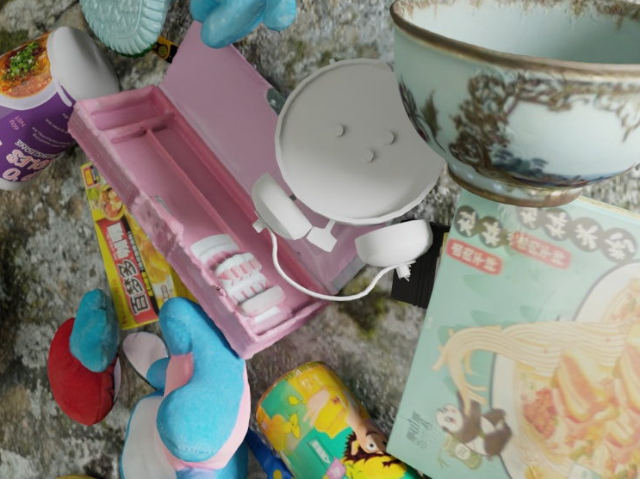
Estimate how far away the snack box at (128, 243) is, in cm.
68.6
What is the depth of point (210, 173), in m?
0.52
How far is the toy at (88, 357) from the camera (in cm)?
69.8
